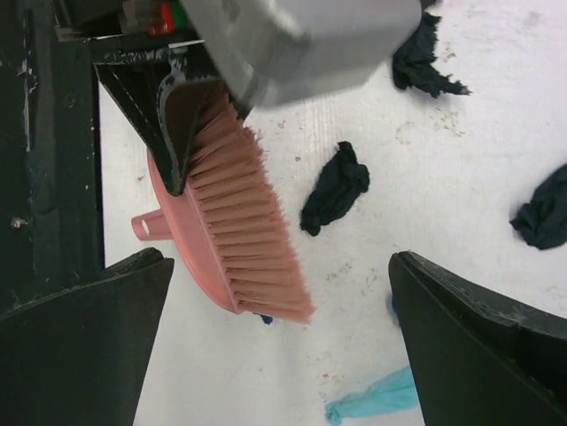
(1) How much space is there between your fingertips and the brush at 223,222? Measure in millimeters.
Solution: 60
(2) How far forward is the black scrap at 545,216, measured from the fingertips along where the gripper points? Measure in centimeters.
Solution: 15.9
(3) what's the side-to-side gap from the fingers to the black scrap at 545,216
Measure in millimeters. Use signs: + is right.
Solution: 264
